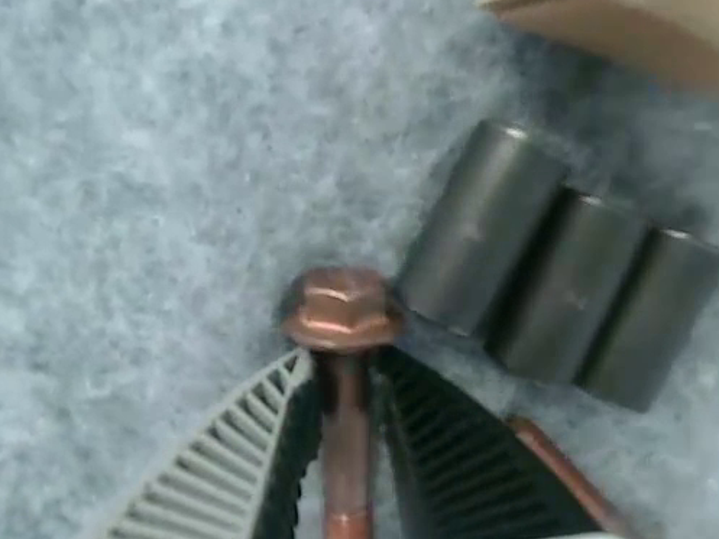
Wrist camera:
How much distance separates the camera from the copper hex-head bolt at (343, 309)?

11.1 cm

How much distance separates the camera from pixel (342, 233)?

12.1 cm

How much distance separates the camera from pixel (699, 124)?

12.1 cm

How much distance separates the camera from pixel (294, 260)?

12.1 cm

